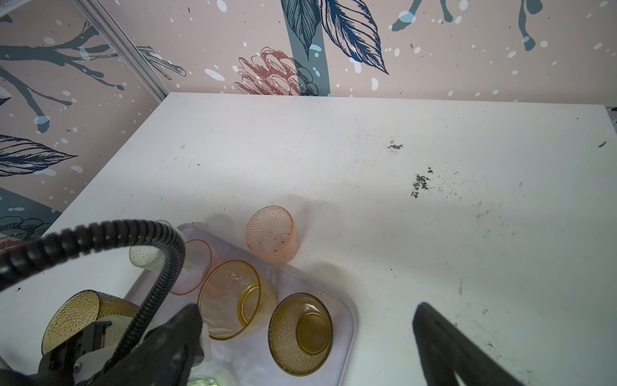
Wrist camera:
The real-world distance between pixel [210, 174] and pixel [74, 142] is approximately 45.4 cm.
The depth of pixel [541, 347] is 24.9 cm.
From the camera's viewpoint, the closer of pixel [405, 74] and pixel [489, 230] is pixel [489, 230].
The depth of pixel [90, 328] is 18.3 cm.
Pixel [74, 142] appears at a camera distance of 61.5 cm.
As far as I can tell, pixel [195, 53] is 62.9 cm from the camera.
